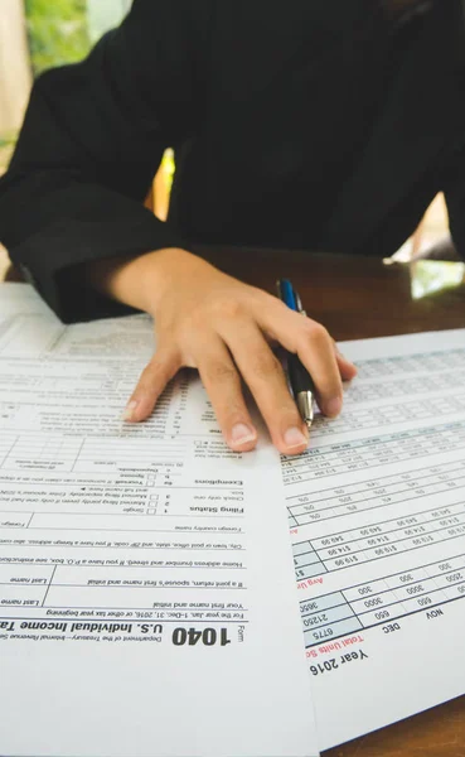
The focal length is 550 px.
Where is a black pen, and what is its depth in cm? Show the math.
Position in the image: (294, 362)
Edge pixels: (285, 279), (309, 429)
Span in the image = sqrt((309 - 285)**2 + (429 - 279)**2) = 152 px
Physical span ~ 10.5 cm
Distance = focal length * physical span / span in the image = 550 * 10.5 / 152 = 38.0 cm
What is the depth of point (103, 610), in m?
0.257
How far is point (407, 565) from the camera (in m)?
0.282
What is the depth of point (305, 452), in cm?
35.4
